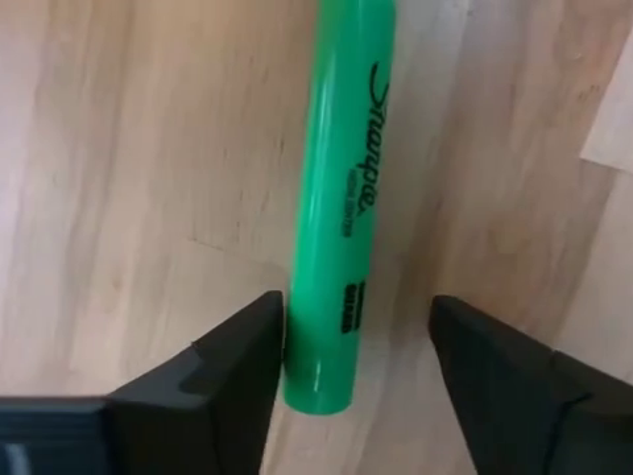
Prompt: Looking at this photo, what's the depth of the green marker at (344,198)? Measure in mm.
Response: 85 millimetres.

Prompt: At what distance from the camera does the surface at (513,339) appear? Measure in mm.
Response: 78 millimetres.

Prompt: From where this photo was taken, how far away is the surface at (514,157)? Measure in mm.
Response: 98 millimetres.

Prompt: Which of these is closer to the viewer: the surface at (60,319) or the surface at (314,289)?
Response: The surface at (314,289).

Prompt: Tell me how far into the scene the surface at (422,387) sits, measured from the camera. Measure in mm.
Response: 111 millimetres.

Prompt: Let me know the depth of the surface at (474,436). Measure in mm.
Response: 84 millimetres.

